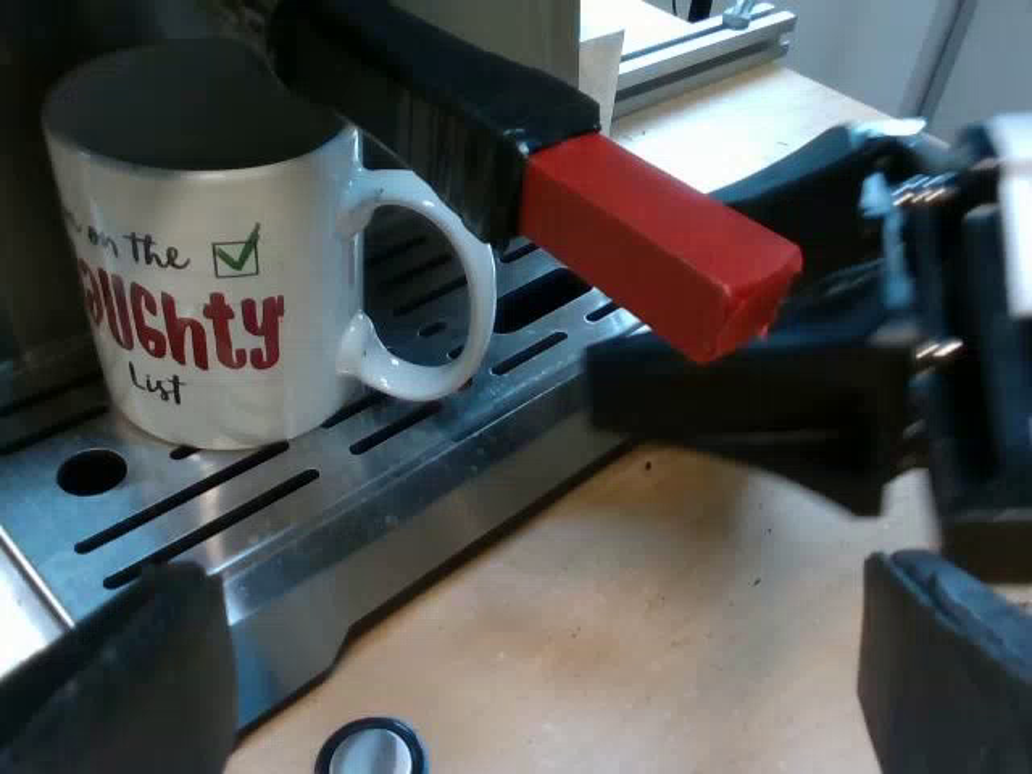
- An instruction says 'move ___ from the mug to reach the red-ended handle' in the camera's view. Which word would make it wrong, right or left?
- Left
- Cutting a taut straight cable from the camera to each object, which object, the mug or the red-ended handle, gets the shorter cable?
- The red-ended handle
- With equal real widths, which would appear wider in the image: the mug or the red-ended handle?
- The red-ended handle
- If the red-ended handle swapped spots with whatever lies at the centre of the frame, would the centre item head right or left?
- Right
